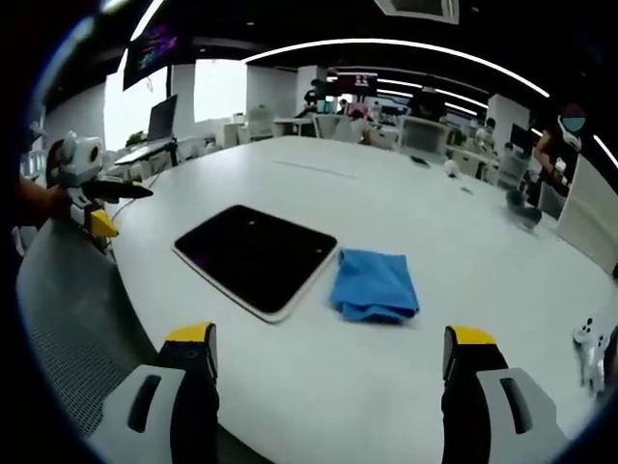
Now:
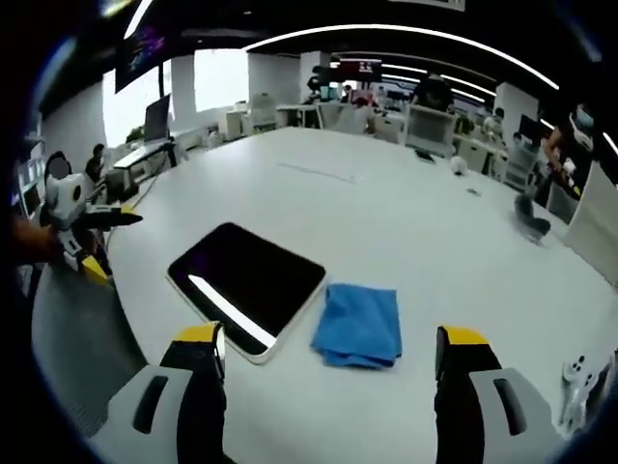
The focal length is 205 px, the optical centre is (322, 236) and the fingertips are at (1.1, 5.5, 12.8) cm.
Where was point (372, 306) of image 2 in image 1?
[384, 267]
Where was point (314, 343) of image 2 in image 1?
[332, 298]
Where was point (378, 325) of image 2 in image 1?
[392, 281]
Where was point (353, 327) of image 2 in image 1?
[370, 283]
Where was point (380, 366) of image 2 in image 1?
[400, 317]
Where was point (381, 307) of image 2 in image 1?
[394, 269]
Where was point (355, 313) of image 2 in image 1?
[370, 272]
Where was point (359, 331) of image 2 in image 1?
[376, 286]
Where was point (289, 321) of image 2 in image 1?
[303, 282]
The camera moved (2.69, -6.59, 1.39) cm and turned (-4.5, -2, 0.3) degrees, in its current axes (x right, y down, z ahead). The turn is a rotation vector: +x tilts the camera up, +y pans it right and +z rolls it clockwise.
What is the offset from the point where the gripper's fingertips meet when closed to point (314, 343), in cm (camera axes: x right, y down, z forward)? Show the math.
In image 1: (332, 298)
Lens distortion: too large to triangulate
Depth by eye ~ 19.9 cm
Right of the camera ~ -0.9 cm
Down from the camera ~ 11.6 cm
From the fingertips = (right, down, depth) - fingertips = (-0.9, 11.6, 19.9) - (1.1, 5.5, 12.8) = (-2.0, 6.1, 7.1) cm
Between the fingers? no
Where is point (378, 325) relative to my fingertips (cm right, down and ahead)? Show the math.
In image 1: (392, 281)
Lens distortion: too large to triangulate
Depth by eye ~ 21.1 cm
Right of the camera ~ 6.3 cm
Down from the camera ~ 10.1 cm
From the fingertips = (right, down, depth) - fingertips = (6.3, 10.1, 21.1) - (1.1, 5.5, 12.8) = (5.2, 4.6, 8.3) cm
Between the fingers? no
